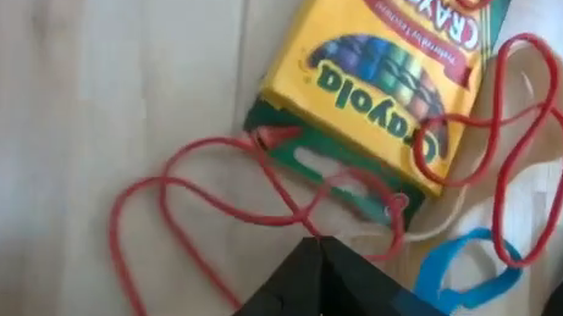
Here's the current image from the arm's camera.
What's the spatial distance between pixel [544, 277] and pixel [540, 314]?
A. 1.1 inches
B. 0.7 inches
B. 0.7 inches
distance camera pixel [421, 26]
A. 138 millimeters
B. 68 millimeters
A. 138 millimeters
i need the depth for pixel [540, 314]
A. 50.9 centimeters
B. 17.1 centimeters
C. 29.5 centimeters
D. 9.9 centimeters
B. 17.1 centimeters
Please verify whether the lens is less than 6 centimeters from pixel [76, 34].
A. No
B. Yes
A. No
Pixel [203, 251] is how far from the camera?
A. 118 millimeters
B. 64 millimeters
A. 118 millimeters
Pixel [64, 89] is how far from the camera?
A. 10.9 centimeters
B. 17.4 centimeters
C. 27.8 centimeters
A. 10.9 centimeters
